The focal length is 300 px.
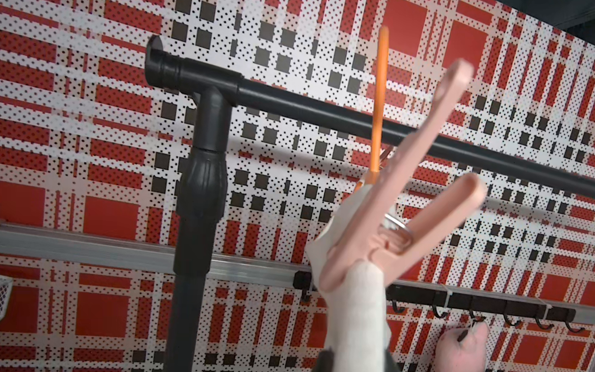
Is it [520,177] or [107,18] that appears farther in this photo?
[107,18]

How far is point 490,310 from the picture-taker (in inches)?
20.62

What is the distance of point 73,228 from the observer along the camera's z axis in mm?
497

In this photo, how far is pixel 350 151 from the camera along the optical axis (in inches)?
19.36

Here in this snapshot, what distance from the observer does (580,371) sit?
61.0cm

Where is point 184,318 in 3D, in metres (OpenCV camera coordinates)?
(-0.086, 0.098, 0.256)

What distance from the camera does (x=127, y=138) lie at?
0.478 meters

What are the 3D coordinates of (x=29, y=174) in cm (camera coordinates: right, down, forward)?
(-35.3, -1.3, 48.1)

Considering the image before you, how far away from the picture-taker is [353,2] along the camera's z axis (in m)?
0.451

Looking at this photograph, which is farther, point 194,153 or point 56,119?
point 56,119

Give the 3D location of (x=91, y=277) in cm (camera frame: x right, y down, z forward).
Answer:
(-30.1, 13.0, 51.6)

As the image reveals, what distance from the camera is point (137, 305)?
53.0cm

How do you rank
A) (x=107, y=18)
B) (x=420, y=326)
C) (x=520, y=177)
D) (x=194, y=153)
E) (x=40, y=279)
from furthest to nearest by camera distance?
(x=420, y=326), (x=40, y=279), (x=107, y=18), (x=520, y=177), (x=194, y=153)

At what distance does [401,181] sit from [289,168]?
0.410 meters

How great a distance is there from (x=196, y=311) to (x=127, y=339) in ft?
1.207

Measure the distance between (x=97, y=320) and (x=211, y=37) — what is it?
17.36 inches

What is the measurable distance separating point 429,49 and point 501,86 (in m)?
0.148

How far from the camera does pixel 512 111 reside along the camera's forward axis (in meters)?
0.488

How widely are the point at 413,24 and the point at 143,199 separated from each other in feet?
1.574

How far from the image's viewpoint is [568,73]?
480 millimetres

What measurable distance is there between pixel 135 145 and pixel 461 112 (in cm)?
51.1

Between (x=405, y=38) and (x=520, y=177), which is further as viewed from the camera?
(x=405, y=38)

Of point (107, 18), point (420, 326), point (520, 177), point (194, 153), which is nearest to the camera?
point (194, 153)
